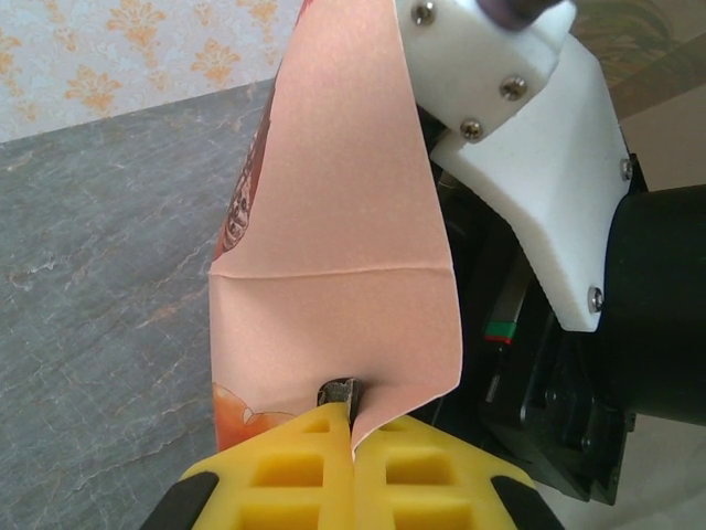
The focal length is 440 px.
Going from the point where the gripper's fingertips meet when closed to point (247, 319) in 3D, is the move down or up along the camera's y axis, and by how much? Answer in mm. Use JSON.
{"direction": "up", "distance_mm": 22}

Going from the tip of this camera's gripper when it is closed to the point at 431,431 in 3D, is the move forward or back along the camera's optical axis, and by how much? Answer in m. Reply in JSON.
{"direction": "back", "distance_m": 0.017}

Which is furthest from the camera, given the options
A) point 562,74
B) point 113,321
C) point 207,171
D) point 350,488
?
point 207,171

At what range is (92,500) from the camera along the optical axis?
0.27m

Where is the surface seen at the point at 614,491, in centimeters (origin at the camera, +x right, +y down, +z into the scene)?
(6.9, 5.8, 11.0)

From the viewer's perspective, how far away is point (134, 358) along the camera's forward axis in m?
0.33

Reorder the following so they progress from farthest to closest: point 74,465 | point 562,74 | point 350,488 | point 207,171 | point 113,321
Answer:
point 207,171
point 113,321
point 74,465
point 562,74
point 350,488

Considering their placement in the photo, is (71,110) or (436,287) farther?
(71,110)

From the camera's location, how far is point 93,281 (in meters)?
0.37

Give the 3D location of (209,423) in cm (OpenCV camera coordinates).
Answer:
(-9.6, 10.9, 29.8)

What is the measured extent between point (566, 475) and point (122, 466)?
0.926 ft

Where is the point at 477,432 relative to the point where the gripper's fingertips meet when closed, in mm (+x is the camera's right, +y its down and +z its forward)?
(28, 3, 3)

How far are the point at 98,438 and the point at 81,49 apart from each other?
408mm

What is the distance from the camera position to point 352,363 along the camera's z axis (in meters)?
0.09

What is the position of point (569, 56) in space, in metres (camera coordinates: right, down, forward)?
(0.048, -0.046, 0.094)

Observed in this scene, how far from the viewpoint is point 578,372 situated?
0.10 metres

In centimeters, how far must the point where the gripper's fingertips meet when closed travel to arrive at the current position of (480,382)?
3.0

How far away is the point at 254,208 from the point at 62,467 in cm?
29.2

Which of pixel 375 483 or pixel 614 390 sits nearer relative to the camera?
pixel 375 483

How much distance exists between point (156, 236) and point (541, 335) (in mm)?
386

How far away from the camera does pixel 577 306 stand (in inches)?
3.40

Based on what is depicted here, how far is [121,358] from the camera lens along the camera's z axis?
0.33 meters

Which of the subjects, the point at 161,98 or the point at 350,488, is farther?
the point at 161,98

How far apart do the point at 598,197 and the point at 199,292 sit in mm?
328

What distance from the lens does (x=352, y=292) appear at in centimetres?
8.5

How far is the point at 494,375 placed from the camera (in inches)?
3.65

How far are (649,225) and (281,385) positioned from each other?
90 mm
